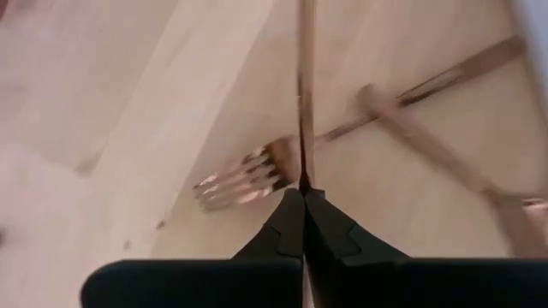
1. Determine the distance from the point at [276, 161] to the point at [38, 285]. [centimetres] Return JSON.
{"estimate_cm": 14.3}
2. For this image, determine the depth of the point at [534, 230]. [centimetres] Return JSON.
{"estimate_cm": 16.4}
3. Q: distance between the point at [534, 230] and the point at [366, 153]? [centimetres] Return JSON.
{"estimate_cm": 11.3}
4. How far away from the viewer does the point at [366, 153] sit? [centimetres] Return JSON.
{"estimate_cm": 15.7}
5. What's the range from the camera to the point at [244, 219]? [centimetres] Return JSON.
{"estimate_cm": 15.3}
